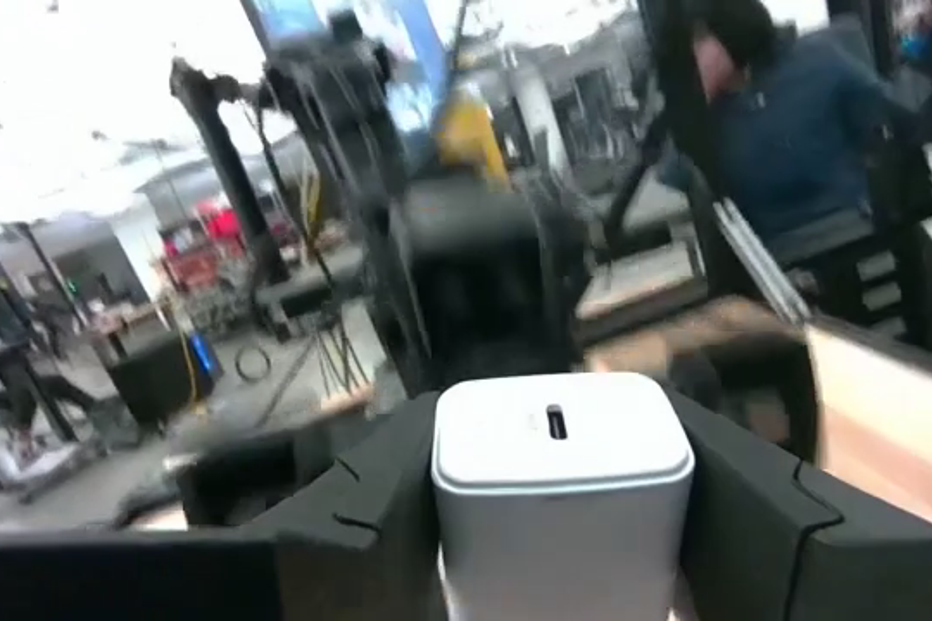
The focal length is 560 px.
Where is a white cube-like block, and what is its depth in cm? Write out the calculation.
Pixel: (563, 459)
Endpoints: (437, 496), (687, 496)
Size in the image = 687 - 437 = 250 px
Real size ~ 3.6 cm
Depth = focal length * real size / size in the image = 560 * 3.6 / 250 = 8.1 cm
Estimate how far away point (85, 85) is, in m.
3.72
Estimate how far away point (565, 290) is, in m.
0.19
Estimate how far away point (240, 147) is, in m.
0.96
